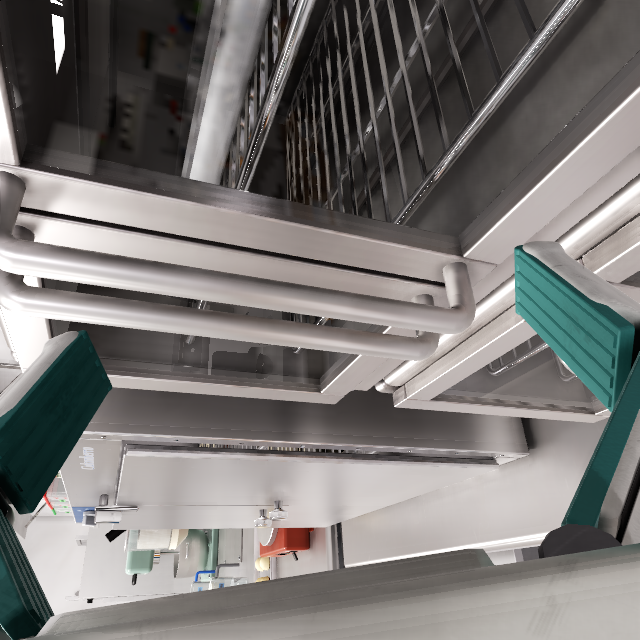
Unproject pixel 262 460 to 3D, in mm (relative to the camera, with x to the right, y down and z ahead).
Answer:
(-69, 169, 603)

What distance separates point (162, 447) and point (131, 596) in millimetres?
3028

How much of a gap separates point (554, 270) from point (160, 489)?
70.5cm

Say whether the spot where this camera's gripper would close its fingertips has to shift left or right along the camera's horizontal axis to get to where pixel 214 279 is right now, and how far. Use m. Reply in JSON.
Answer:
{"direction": "left", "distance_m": 0.040}

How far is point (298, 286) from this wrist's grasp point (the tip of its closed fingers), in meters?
0.064

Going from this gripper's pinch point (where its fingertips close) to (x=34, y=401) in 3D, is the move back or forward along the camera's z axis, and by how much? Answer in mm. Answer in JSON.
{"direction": "back", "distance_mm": 35}

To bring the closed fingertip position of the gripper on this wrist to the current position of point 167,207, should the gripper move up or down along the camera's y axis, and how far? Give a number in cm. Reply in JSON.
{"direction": "up", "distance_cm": 5.2}

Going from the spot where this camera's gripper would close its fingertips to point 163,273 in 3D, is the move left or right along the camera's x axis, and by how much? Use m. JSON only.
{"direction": "left", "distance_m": 0.060}

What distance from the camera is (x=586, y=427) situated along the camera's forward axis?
65.9cm

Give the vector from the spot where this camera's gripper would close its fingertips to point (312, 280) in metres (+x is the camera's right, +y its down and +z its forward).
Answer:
(0.002, -0.023, 0.119)

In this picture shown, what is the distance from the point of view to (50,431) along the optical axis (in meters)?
0.143

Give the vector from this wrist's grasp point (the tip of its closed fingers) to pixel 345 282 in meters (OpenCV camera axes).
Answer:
(0.021, -0.022, 0.123)

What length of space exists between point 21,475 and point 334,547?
142.9 centimetres

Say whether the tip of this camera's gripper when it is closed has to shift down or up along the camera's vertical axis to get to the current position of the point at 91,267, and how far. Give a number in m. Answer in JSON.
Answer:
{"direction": "up", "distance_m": 0.021}

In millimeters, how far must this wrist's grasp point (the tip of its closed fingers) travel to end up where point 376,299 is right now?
83

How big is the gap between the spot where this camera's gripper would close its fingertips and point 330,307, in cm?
6.6

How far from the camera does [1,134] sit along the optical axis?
19.1 cm

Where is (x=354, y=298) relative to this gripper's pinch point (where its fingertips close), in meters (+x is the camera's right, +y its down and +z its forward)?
(0.023, -0.010, 0.070)

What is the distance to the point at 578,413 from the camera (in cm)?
56.0

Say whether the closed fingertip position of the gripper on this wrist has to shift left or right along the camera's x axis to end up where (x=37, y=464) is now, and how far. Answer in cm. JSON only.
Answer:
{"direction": "left", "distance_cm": 6.9}
